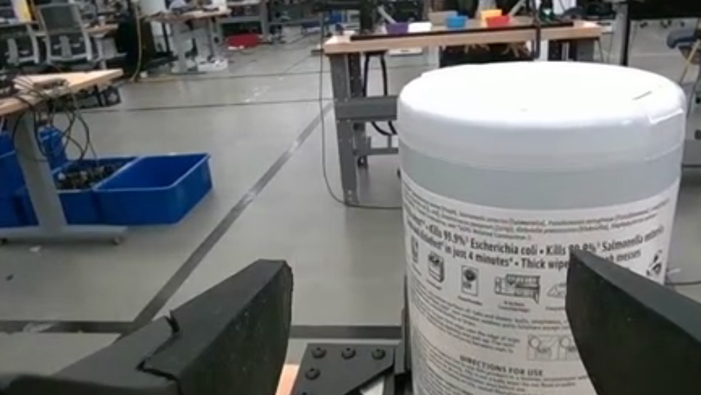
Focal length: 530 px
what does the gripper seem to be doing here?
it seems to be reaching for or lining up to grab the white container.
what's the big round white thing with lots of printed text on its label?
it looks like a tub of cleaning wipes.
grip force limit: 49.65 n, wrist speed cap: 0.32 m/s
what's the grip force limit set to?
49.65 n
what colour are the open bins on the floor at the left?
blue
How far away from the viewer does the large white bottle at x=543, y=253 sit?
169 mm.
